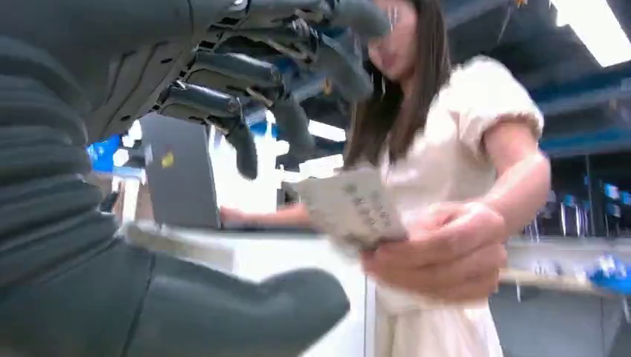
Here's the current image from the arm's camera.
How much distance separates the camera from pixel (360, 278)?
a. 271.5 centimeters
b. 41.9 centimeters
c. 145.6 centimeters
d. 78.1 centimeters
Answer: b
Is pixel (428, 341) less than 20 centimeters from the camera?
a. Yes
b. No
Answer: b
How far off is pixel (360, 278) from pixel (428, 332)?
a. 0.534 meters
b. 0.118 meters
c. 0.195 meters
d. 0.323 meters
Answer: b
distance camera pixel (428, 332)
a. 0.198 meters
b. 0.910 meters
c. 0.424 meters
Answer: c
